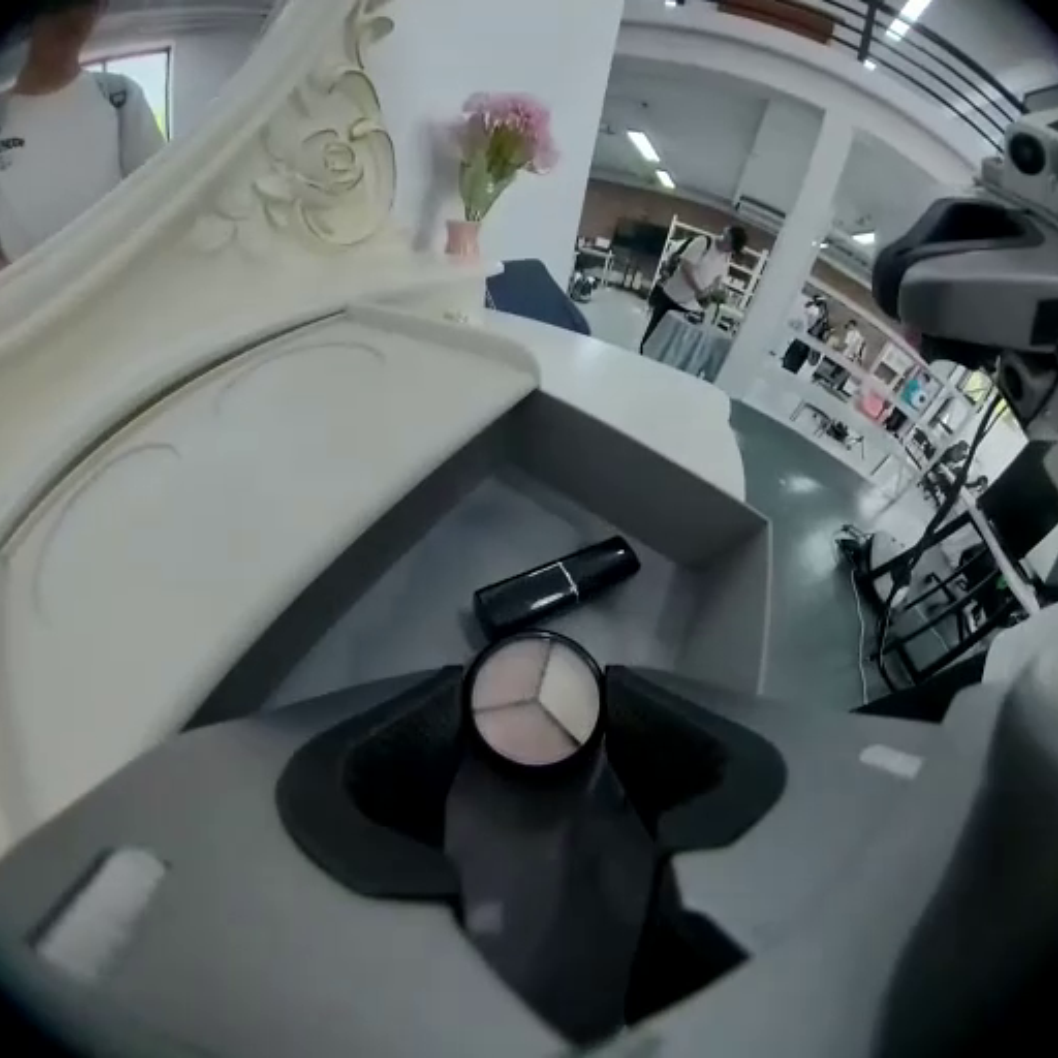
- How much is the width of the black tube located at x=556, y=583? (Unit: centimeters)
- approx. 2.1 cm
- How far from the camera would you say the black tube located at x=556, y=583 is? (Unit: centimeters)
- approx. 13.1 cm
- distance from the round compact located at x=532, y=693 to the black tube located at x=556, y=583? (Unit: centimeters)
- approx. 4.9 cm
